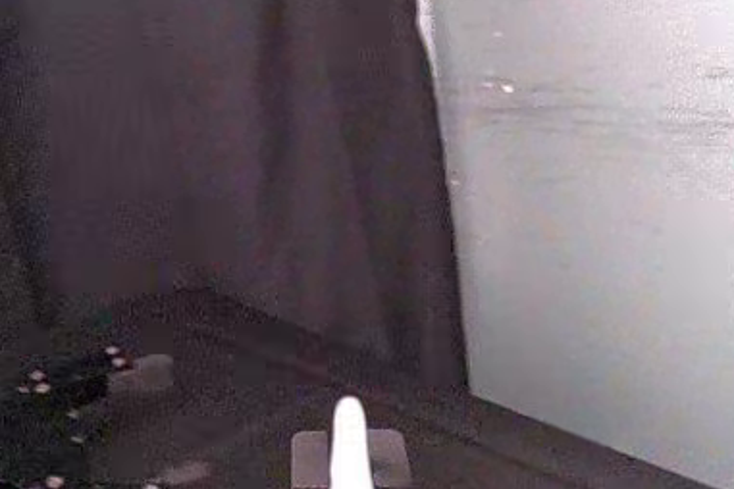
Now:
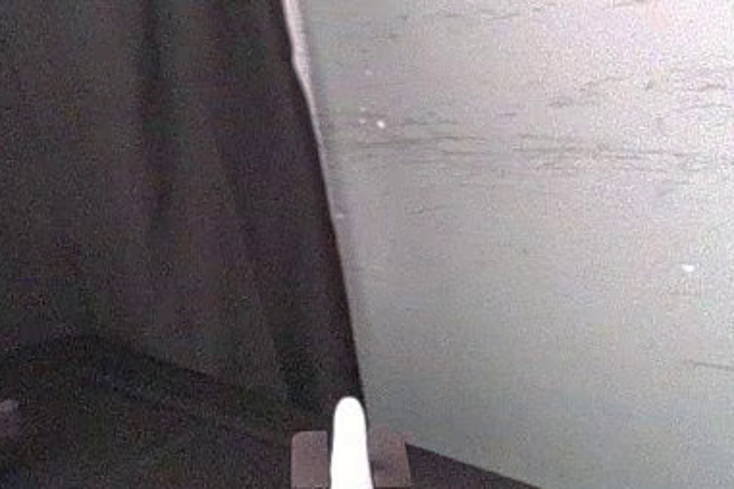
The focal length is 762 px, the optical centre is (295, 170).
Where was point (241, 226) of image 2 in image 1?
[355, 186]
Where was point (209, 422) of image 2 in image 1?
[334, 384]
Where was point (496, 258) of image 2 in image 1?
[627, 235]
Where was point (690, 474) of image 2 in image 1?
out of view
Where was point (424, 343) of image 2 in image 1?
[539, 317]
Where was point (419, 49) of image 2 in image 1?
[558, 11]
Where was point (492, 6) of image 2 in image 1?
out of view
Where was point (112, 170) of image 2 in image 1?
[230, 124]
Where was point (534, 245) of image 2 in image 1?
[672, 224]
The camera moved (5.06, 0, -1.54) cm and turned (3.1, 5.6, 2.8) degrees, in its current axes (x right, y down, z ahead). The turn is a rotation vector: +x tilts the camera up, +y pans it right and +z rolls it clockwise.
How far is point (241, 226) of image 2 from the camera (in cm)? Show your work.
In image 1: (355, 186)
Lens distortion: small
Corrected for the turn = (355, 186) rotated by (-3.1, -5.6, -2.8) degrees = (282, 226)
Disparity in x = 282 - 241 = 41 px
Pixels from centre = 282 - 295 = -13 px
Depth = (focal length × move right - pixels from centre × move ahead) / disparity = (762 × 5.06 - (-13) × (-1.54)) / 41 = (3855.72 - 20.02) / 41 = 3835.7 / 41 = 93.6 cm
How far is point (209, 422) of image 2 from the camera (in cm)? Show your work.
In image 1: (334, 384)
Lens distortion: small
Corrected for the turn = (334, 384) rotated by (-3.1, -5.6, -2.8) degrees = (271, 429)
Disparity in x = 271 - 209 = 62 px
Pixels from centre = 271 - 295 = -24 px
Depth = (focal length × move right - pixels from centre × move ahead) / disparity = (762 × 5.06 - (-24) × (-1.54)) / 62 = (3855.72 - 36.96) / 62 = 3818.76 / 62 = 61.6 cm
